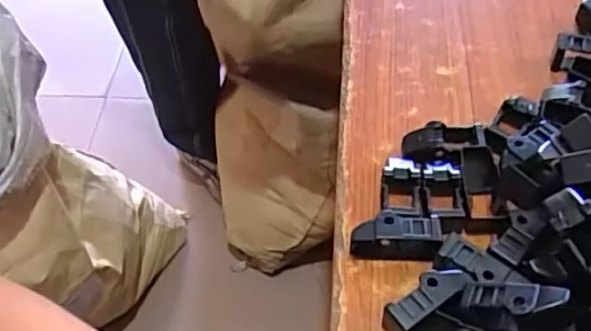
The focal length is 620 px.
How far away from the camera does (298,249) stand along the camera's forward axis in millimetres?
957

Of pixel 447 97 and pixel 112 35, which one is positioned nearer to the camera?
pixel 447 97

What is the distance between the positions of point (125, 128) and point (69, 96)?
0.134 metres

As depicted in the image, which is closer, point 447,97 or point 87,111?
point 447,97

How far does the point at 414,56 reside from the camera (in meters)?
0.449

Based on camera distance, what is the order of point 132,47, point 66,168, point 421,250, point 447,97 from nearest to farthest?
point 421,250, point 447,97, point 66,168, point 132,47

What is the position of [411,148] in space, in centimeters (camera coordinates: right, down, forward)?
(7.3, -1.1, 39.1)

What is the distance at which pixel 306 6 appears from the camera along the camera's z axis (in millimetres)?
646

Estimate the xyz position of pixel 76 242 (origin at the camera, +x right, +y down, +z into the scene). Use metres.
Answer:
(-0.270, 0.095, 0.760)

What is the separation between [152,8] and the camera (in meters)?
0.835

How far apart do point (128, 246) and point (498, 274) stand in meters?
0.641

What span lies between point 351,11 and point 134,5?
1.530ft

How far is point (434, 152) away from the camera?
1.258ft

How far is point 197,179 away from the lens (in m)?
1.078

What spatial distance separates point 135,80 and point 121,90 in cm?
4.4

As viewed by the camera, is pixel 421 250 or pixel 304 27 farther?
pixel 304 27

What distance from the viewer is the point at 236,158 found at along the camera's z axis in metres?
0.945

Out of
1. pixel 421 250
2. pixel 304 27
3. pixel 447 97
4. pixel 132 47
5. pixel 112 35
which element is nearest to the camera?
pixel 421 250

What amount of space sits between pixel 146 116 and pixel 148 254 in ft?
1.108

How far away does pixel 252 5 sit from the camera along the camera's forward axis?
0.624 m

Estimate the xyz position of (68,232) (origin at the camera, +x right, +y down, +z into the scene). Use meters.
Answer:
(-0.278, 0.082, 0.758)

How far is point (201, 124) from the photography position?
983 millimetres

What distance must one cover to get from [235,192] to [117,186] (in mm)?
179
